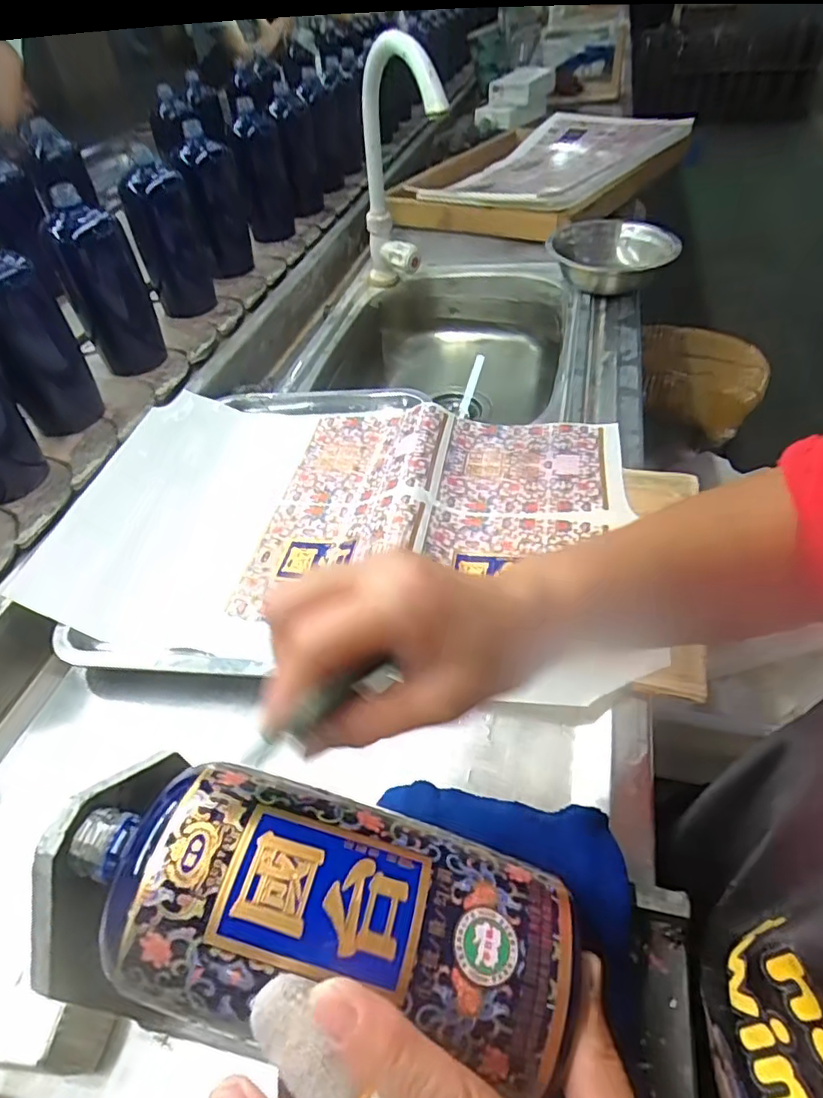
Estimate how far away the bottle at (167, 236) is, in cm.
78.2
